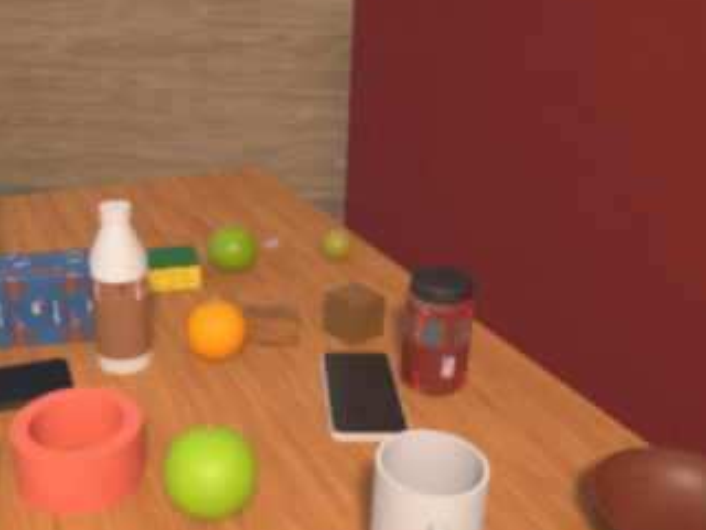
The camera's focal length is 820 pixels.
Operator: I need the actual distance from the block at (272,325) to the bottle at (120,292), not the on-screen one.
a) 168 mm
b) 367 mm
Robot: a
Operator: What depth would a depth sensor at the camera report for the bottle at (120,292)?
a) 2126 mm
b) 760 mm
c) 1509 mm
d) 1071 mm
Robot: b
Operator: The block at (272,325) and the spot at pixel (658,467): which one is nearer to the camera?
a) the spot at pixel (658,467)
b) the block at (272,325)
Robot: a
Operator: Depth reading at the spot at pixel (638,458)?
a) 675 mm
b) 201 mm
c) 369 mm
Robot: a
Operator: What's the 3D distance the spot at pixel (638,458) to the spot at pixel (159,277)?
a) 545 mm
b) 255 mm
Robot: a
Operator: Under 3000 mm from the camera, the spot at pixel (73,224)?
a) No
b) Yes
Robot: b
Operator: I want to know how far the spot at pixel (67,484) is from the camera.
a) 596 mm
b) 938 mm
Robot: a
